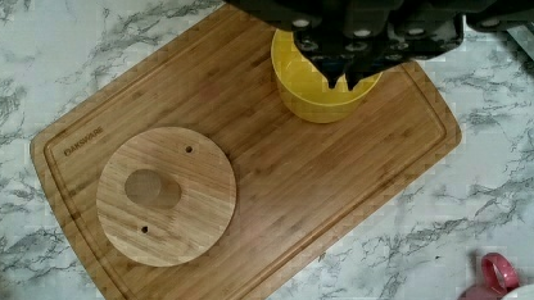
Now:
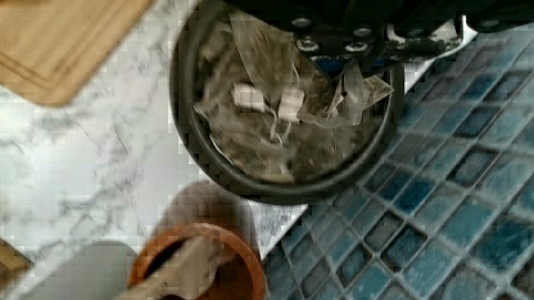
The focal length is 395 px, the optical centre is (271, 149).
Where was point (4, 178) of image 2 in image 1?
out of view
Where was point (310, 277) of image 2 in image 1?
out of view
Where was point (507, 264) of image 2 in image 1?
out of view
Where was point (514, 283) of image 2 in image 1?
out of view
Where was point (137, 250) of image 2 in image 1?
out of view
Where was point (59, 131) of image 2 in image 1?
out of view
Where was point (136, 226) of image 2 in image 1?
out of view
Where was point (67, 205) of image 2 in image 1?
out of view
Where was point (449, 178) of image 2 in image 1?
out of view
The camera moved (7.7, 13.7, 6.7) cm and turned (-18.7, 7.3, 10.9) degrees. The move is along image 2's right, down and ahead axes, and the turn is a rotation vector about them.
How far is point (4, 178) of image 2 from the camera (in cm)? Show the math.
In image 1: out of view, so can't triangulate
Depth by eye ≈ 38.4 cm
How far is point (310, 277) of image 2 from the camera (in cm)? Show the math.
In image 1: out of view, so can't triangulate
Depth by eye ≈ 33.8 cm
